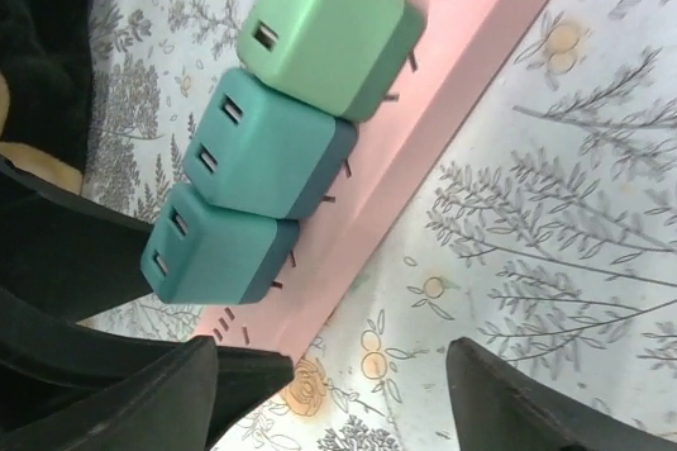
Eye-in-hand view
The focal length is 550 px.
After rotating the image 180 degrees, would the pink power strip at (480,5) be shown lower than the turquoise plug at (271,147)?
yes
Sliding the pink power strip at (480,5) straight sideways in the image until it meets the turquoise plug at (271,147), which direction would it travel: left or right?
left
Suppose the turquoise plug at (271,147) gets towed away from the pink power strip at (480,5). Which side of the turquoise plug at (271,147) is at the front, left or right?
left
